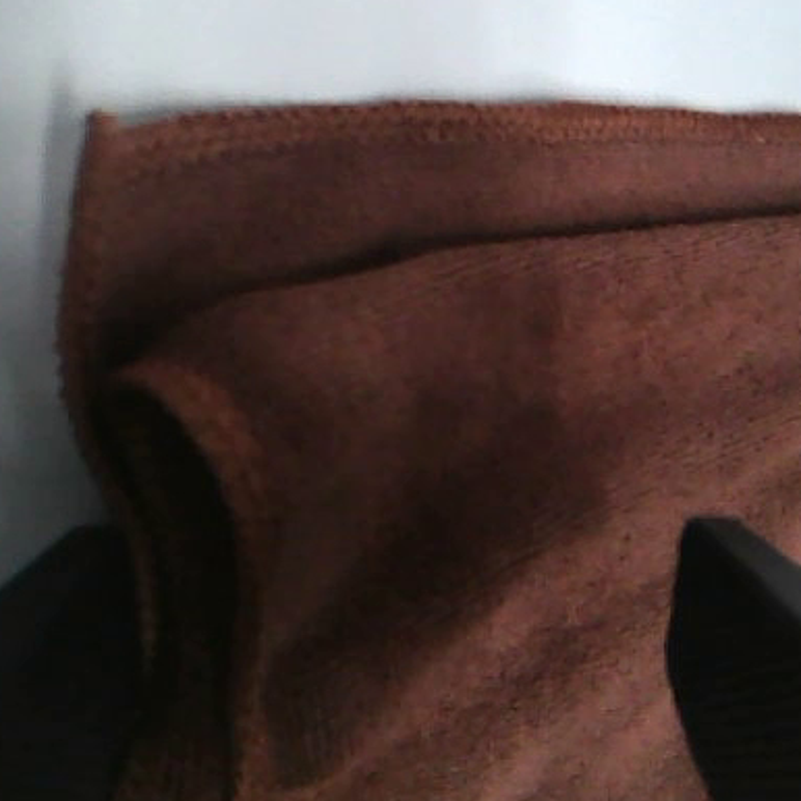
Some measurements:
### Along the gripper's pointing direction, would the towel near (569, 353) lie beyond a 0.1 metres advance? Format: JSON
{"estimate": false}

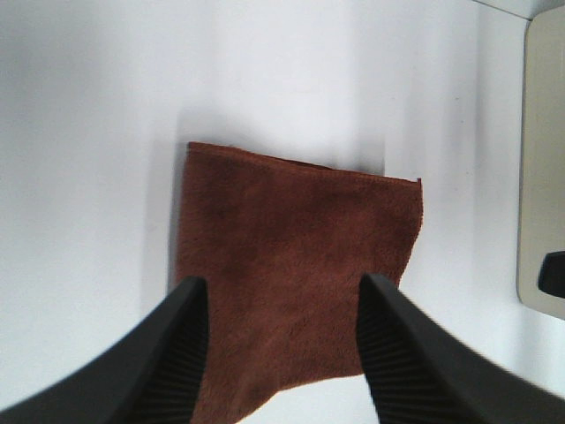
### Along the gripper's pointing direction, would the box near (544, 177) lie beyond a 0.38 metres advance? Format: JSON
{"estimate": false}

